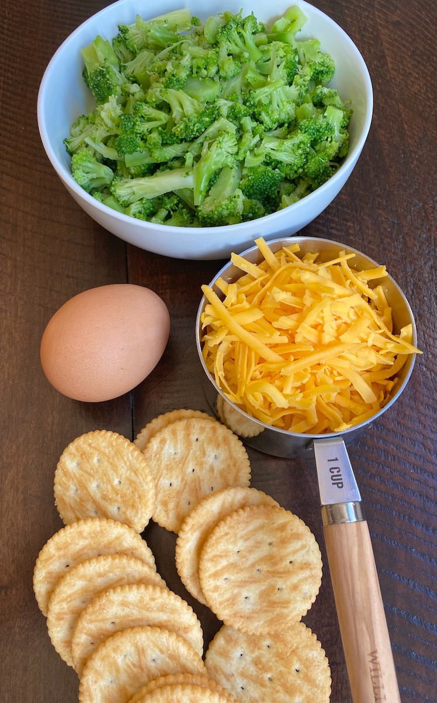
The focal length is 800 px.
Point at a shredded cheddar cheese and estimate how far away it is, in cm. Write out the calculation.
Position in the image: (302, 341)
Opposite edges: (205, 305), (398, 372)
Size in the image = sqrt((398 - 205)^2 + (372 - 305)^2) = 204 px
True size ≈ 7.4 cm
Distance = focal length * true size / size in the image = 800 * 7.4 / 204 = 29.0 cm
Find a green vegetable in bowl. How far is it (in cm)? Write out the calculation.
Position in the image: (208, 119)
Opposite edges: (71, 132), (347, 107)
Size in the image = sqrt((347 - 71)^2 + (132 - 107)^2) = 277 px
True size ≈ 10.6 cm
Distance = focal length * true size / size in the image = 800 * 10.6 / 277 = 30.6 cm
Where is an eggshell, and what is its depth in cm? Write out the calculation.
Position in the image: (104, 341)
Opposite edges: (48, 379), (163, 302)
Size in the image = sqrt((163 - 48)^2 + (379 - 302)^2) = 138 px
True size ≈ 5.3 cm
Distance = focal length * true size / size in the image = 800 * 5.3 / 138 = 30.7 cm
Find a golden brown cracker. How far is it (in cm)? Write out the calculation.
Position in the image: (133, 616)
Opposite edges: (75, 627), (192, 609)
Size in the image = sqrt((192 - 75)^2 + (627 - 609)^2) = 118 px
True size ≈ 4.3 cm
Distance = focal length * true size / size in the image = 800 * 4.3 / 118 = 29.2 cm
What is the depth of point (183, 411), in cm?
32.6
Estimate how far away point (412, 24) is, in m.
0.38
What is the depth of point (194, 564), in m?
0.31
